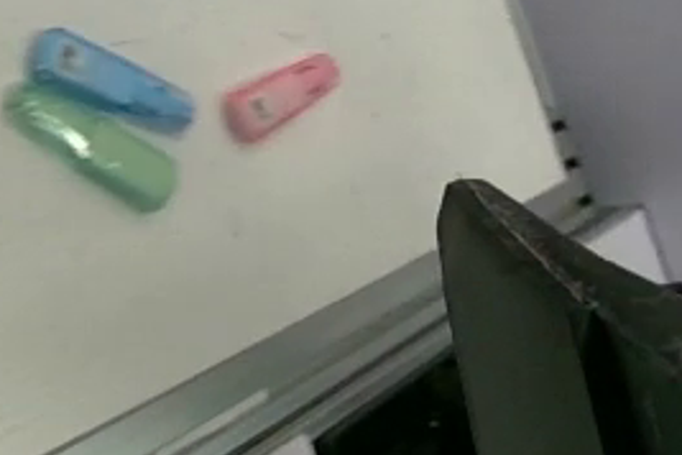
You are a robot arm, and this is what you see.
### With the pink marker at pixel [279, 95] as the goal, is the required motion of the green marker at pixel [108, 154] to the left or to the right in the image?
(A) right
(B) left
(A) right

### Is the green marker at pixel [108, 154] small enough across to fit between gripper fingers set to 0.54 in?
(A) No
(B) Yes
(A) No

